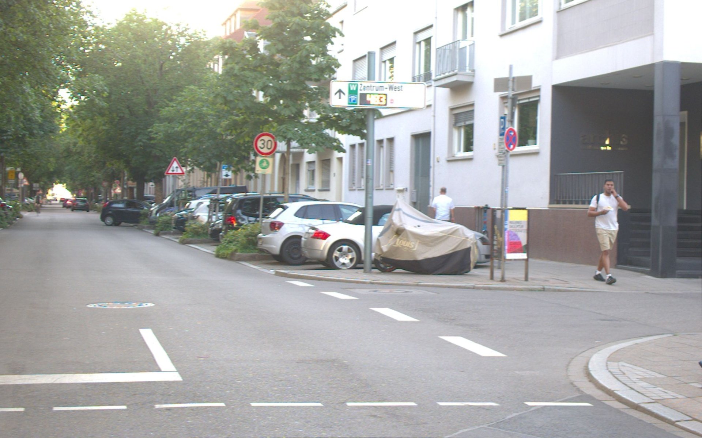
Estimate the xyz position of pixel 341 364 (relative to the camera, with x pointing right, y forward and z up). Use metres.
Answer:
(-0.06, 11.14, -1.33)

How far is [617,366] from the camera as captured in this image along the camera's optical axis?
11.1 meters

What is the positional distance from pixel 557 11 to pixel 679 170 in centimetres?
695

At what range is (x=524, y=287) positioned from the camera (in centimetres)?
2085

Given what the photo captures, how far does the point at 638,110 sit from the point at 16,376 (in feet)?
69.9

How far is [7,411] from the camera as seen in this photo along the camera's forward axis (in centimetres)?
858

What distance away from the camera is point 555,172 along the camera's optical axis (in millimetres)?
28873

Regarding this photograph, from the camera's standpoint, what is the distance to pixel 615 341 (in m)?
13.3

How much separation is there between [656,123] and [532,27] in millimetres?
3821

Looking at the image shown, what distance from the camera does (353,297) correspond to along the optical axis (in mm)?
17915

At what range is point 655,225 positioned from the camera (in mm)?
26213

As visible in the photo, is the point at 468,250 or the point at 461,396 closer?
the point at 461,396

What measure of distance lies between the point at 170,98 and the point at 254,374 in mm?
53012

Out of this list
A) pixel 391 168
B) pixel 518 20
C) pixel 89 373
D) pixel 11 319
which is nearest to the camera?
pixel 89 373

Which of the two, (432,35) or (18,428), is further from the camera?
(432,35)

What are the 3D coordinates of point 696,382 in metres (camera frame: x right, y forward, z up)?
(2.87, 10.32, -1.38)

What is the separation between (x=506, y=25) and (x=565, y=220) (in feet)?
21.5

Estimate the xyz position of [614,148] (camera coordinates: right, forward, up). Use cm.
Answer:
(611, 2874, 152)

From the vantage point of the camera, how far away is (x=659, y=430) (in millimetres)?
8675

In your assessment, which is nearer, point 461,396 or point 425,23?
point 461,396

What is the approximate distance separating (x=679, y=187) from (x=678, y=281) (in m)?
1.77

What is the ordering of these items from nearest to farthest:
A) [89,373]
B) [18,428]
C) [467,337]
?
[18,428] < [89,373] < [467,337]

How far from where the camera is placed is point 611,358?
1178 centimetres
